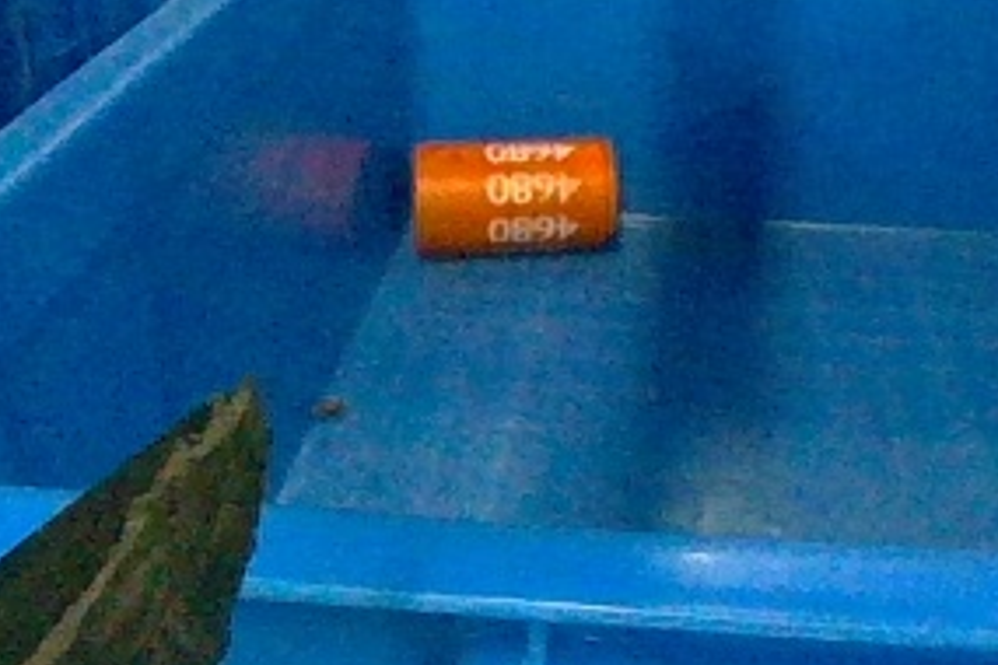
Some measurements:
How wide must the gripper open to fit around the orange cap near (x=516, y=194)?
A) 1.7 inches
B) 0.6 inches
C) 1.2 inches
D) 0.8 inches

A) 1.7 inches

